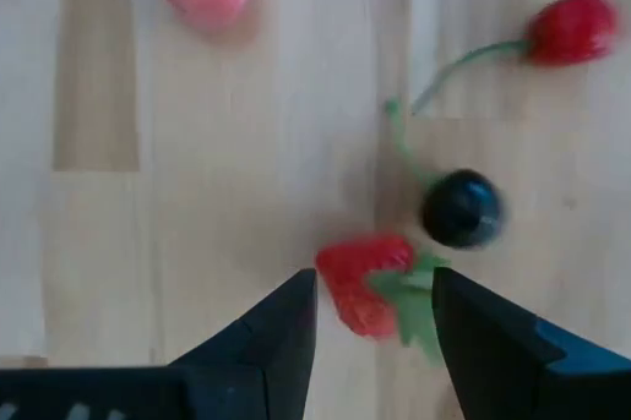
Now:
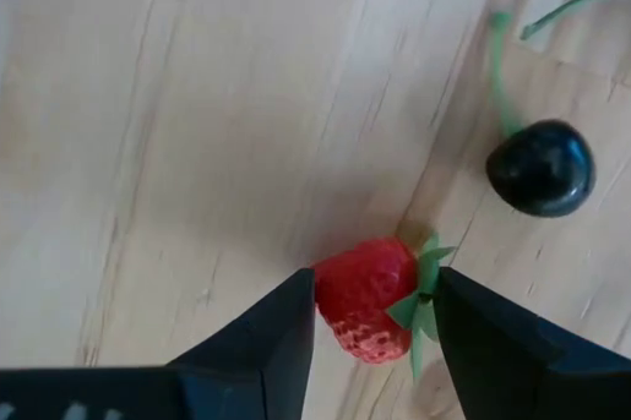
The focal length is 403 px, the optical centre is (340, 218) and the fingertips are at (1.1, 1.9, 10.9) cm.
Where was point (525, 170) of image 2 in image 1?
[447, 215]
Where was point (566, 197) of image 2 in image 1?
[486, 226]
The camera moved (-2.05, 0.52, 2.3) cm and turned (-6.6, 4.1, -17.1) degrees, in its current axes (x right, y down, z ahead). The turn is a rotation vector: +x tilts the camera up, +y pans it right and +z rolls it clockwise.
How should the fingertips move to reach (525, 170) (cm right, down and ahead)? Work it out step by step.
Match in image 1: (447, 215)
Lens distortion: small
Corrected for the turn = (447, 215) rotated by (6.6, -4.1, 17.1) degrees = (420, 197)
Disparity in x = 420 - 525 = -105 px
Pixels from centre = 420 - 340 = 80 px
Depth = (focal length * move right - pixels from centre * move ahead) / disparity = (403 * (-2.05) - 80 * 2.3) / (-105) = (-826.15 - 184) / (-105) = -1010.15 / (-105) = 9.6 cm
Right of the camera = (x - centre x) * depth / focal length = (525 - 340) * 9.6 / 403 = 4.4 cm
Down from the camera = (y - centre y) * depth / focal length = (170 - 218) * 9.6 / 403 = -1.1 cm
From the fingertips = (right, down, depth) - fingertips = (4.4, -1.1, 9.6) - (1.1, 1.9, 10.9) = (3.3, -3.0, -1.3) cm
Between the fingers? no
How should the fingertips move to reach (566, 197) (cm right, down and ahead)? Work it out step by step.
Match in image 1: (486, 226)
Lens distortion: small
Corrected for the turn = (486, 226) rotated by (6.6, -4.1, 17.1) degrees = (453, 218)
Disparity in x = 453 - 566 = -113 px
Pixels from centre = 453 - 340 = 113 px
Depth = (focal length * move right - pixels from centre * move ahead) / disparity = (403 * (-2.05) - 113 * 2.3) / (-113) = (-826.15 - 259.9) / (-113) = -1086.05 / (-113) = 9.6 cm
Right of the camera = (x - centre x) * depth / focal length = (566 - 340) * 9.6 / 403 = 5.4 cm
Down from the camera = (y - centre y) * depth / focal length = (197 - 218) * 9.6 / 403 = -0.5 cm
From the fingertips = (right, down, depth) - fingertips = (5.4, -0.5, 9.6) - (1.1, 1.9, 10.9) = (4.3, -2.4, -1.3) cm
Between the fingers? no
